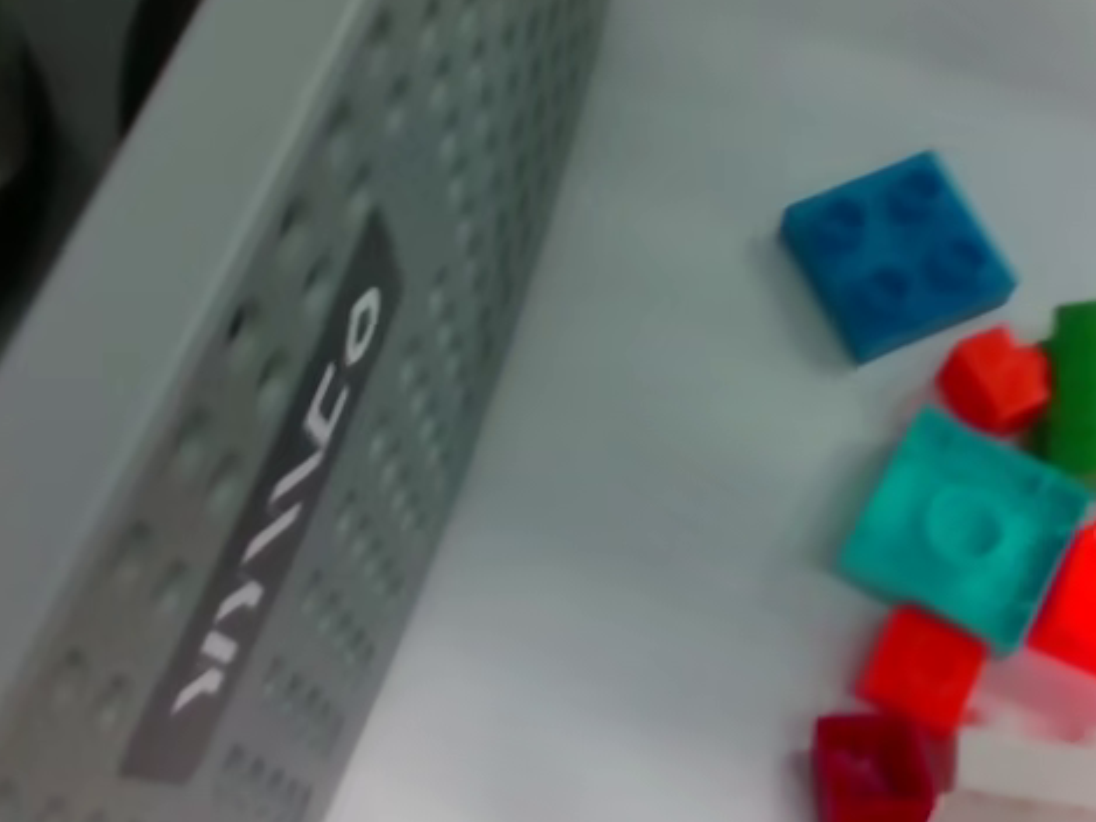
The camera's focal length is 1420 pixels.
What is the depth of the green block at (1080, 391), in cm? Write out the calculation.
Real span ≈ 3.1 cm
Edge pixels: (1080, 304), (1080, 479)
Span in pixels = 479 - 304 = 175 px
Depth = focal length * real span / span in pixels = 1420 * 3.1 / 175 = 25.2 cm
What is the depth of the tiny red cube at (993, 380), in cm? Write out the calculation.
Real span ≈ 1.7 cm
Edge pixels: (952, 355), (1042, 409)
Span in pixels = sqrt((1042 - 952)^2 + (409 - 355)^2) = 105 px
Depth = focal length * real span / span in pixels = 1420 * 1.7 / 105 = 23.0 cm
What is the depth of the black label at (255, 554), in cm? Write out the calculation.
Real span ≈ 5.7 cm
Edge pixels: (152, 781), (394, 253)
Span in pixels = sqrt((394 - 152)^2 + (781 - 253)^2) = 581 px
Depth = focal length * real span / span in pixels = 1420 * 5.7 / 581 = 13.9 cm
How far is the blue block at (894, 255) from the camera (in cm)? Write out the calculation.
Real span ≈ 3.1 cm
Edge pixels: (814, 289), (976, 221)
Span in pixels = sqrt((976 - 814)^2 + (289 - 221)^2) = 176 px
Depth = focal length * real span / span in pixels = 1420 * 3.1 / 176 = 25.0 cm
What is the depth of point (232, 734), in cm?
14.8
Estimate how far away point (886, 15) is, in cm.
28.3
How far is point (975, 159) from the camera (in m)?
0.27
